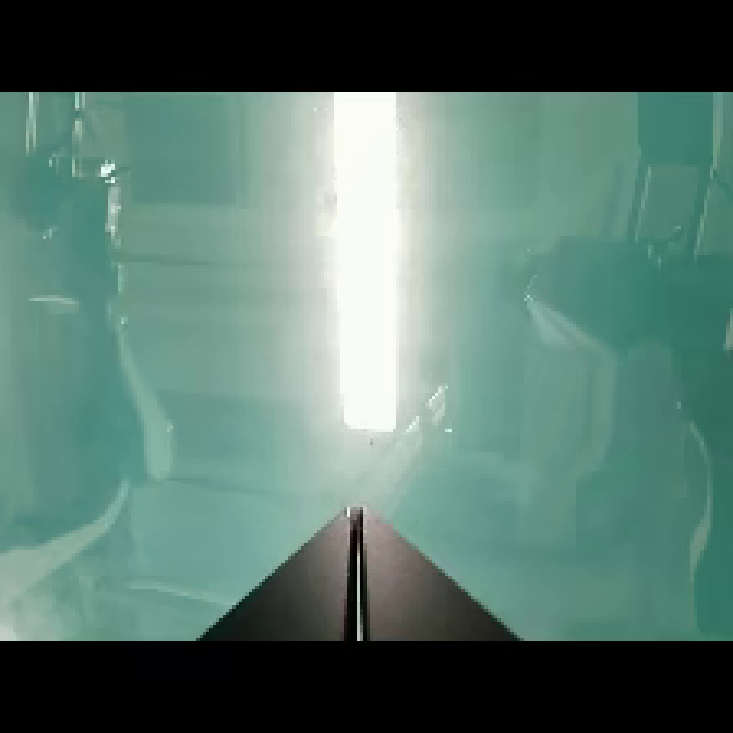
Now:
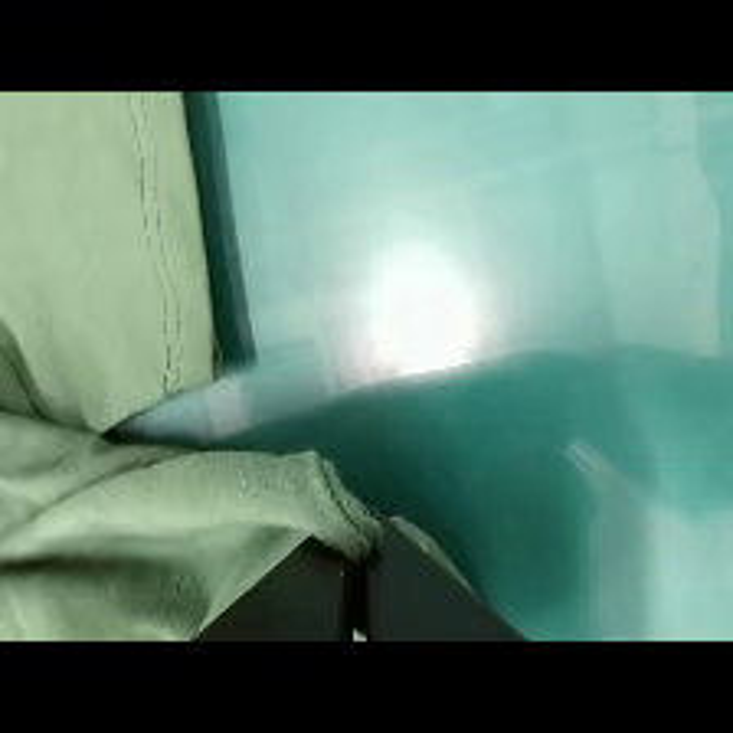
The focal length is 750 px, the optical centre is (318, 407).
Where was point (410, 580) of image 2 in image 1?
on the gripper
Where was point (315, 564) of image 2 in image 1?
on the gripper
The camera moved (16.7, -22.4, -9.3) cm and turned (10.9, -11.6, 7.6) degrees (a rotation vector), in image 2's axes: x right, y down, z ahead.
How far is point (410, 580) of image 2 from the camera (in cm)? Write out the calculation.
In image 1: it moves with the camera, so can't triangulate
Depth ≈ 14.9 cm
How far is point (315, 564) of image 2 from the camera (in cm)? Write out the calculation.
In image 1: it moves with the camera, so can't triangulate
Depth ≈ 15.7 cm
